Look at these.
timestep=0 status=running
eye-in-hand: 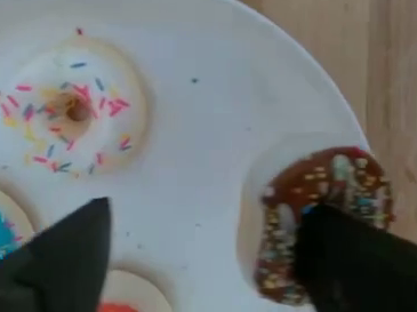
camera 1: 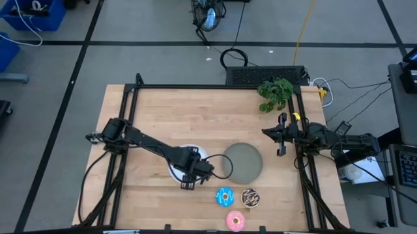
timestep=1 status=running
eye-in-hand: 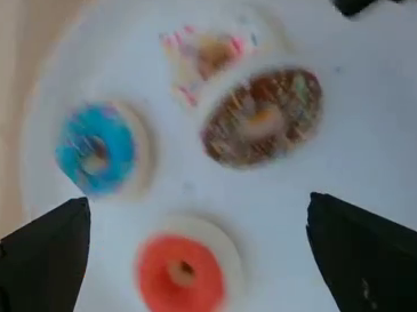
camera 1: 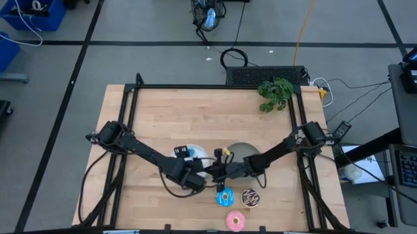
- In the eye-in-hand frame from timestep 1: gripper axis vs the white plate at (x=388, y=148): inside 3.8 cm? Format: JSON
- {"value": false}
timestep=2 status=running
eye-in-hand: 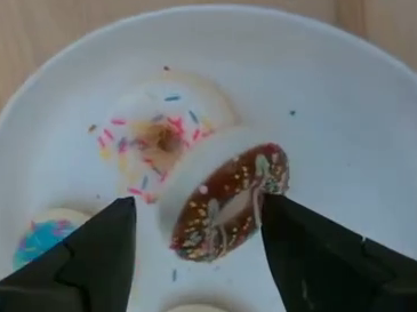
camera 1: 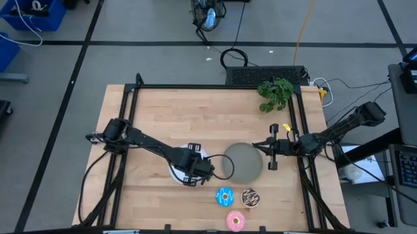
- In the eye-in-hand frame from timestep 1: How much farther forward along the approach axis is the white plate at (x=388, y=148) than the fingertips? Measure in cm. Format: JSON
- {"value_cm": 3.2}
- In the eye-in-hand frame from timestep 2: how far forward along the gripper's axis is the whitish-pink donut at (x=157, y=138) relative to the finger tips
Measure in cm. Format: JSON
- {"value_cm": 2.3}
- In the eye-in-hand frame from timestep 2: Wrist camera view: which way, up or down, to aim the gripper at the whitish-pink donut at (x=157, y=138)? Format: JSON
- {"value": "up"}
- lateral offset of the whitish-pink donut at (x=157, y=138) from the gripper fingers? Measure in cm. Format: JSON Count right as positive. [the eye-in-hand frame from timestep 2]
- {"right_cm": -1.2}
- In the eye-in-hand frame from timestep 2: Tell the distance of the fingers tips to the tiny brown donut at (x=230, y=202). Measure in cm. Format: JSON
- {"value_cm": 1.0}
